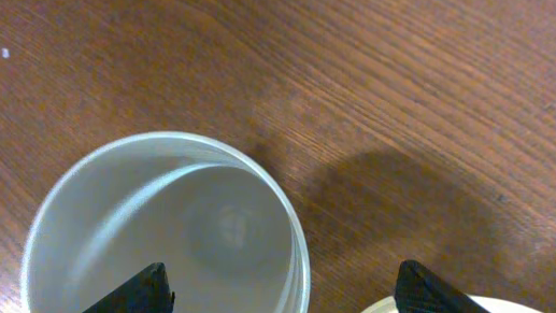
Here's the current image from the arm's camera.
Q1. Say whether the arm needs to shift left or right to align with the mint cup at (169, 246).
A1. left

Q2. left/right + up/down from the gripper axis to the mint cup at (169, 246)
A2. left by 5.6 cm, down by 4.0 cm

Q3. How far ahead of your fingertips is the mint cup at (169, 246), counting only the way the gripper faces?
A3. around 6.0 cm

